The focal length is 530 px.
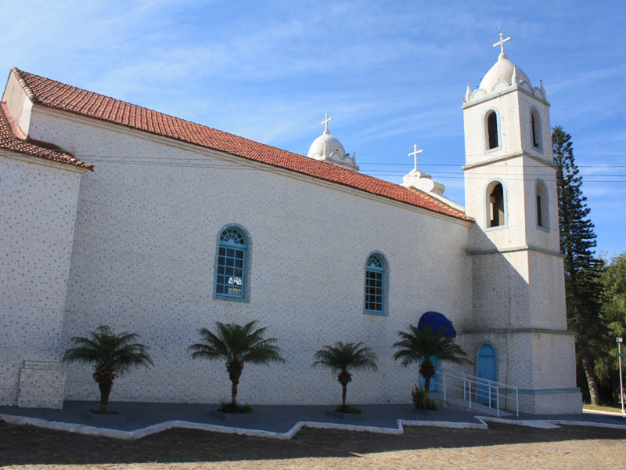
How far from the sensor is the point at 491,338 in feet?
68.4

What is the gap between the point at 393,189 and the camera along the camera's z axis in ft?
76.7

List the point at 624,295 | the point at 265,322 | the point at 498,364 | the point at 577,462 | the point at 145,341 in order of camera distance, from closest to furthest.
the point at 577,462 → the point at 145,341 → the point at 265,322 → the point at 498,364 → the point at 624,295

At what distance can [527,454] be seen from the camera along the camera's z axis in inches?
439

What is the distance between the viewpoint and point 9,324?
10.5 m

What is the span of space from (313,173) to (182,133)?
4.60 m

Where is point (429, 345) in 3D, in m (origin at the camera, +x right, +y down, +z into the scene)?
(3.73, 3.53, 17.11)

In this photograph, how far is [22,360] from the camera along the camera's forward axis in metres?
10.5

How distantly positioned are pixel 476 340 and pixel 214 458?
15355 mm

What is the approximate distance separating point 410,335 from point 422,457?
7.69 m

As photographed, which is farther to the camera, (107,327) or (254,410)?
(254,410)

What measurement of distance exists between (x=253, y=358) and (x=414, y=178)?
19.1m

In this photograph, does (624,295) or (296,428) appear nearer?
(296,428)

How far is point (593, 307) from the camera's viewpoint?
27.5m

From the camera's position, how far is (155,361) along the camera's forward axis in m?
13.4

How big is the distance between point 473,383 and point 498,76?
516 inches

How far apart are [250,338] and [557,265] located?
14.8 meters

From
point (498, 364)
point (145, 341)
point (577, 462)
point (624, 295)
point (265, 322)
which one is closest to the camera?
point (577, 462)

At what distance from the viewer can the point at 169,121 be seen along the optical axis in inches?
699

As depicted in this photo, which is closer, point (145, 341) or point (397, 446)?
point (397, 446)

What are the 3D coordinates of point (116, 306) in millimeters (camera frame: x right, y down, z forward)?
(-4803, 1747, 12992)

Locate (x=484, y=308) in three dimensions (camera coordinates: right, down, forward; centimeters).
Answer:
(700, 298, 2169)

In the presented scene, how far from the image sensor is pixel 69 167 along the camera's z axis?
1159 cm
